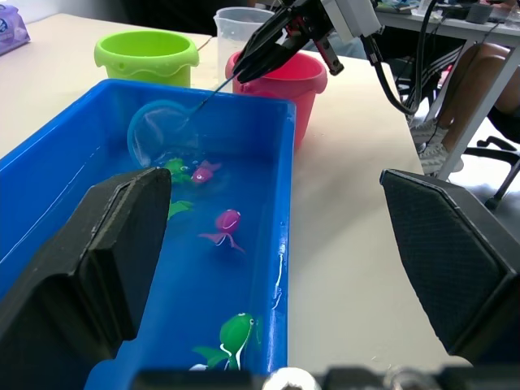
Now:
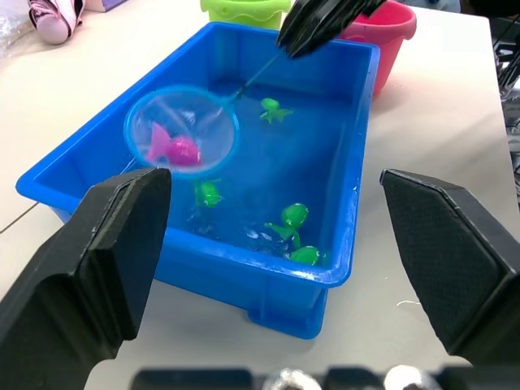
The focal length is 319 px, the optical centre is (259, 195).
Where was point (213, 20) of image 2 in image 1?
[108, 77]
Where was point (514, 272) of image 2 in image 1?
on the gripper
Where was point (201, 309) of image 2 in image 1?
out of view
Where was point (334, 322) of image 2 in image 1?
out of view
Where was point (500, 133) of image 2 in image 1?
hidden
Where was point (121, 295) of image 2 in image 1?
on the gripper
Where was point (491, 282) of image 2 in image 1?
on the gripper
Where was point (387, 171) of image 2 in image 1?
on the gripper
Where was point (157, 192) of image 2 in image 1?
on the gripper
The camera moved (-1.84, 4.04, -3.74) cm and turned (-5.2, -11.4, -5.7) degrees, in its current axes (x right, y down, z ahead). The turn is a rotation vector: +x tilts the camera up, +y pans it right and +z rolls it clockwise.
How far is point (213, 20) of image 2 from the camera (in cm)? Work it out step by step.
In image 1: (108, 77)
Lens distortion: small
With the camera's turn undone = (108, 77) rotated by (5.2, 11.4, 5.7) degrees = (189, 41)
Parallax in x = 189 - 213 = -24 px
Pixels from centre = 189 - 259 = -70 px
Depth = (focal length * move right - pixels from centre * move ahead) / parallax = (319 * (-1.84) - (-70) * (-3.74)) / (-24) = (-586.96 - 261.8) / (-24) = -848.76 / (-24) = 35.4 cm
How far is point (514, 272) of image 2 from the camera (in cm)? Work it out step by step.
In image 1: it moves with the camera, so can't triangulate
Depth by eye ≈ 5.4 cm
